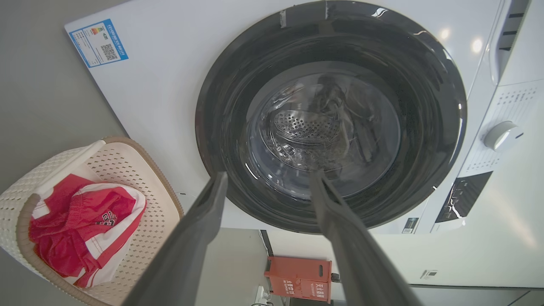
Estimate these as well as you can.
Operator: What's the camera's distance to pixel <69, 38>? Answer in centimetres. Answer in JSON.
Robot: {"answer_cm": 41.1}
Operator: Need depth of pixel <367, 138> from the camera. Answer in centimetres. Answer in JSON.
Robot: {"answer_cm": 42.2}
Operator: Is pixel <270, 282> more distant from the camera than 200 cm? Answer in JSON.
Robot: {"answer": false}
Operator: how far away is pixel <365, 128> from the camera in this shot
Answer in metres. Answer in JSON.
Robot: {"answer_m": 0.413}
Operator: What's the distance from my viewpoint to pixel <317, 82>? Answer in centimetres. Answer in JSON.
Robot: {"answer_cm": 36.9}
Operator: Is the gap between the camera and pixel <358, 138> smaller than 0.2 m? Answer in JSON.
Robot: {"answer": false}
